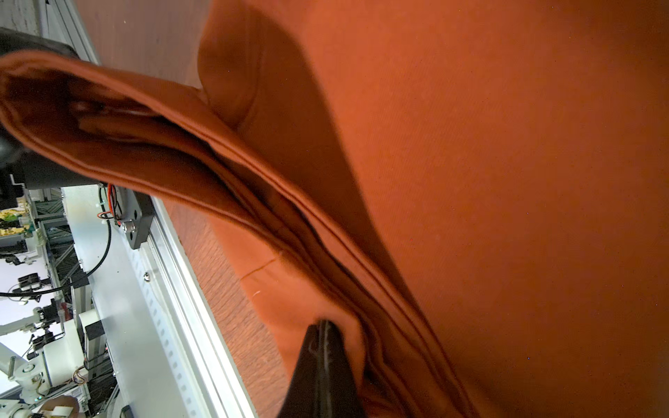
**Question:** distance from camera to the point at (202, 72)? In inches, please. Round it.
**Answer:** 4 in

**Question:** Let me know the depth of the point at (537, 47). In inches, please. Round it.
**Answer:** 2 in

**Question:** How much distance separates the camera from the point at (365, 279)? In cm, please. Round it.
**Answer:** 8 cm

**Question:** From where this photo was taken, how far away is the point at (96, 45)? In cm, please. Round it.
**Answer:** 21 cm

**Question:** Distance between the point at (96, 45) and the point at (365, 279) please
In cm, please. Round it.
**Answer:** 31 cm

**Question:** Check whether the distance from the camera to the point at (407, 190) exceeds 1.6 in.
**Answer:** yes

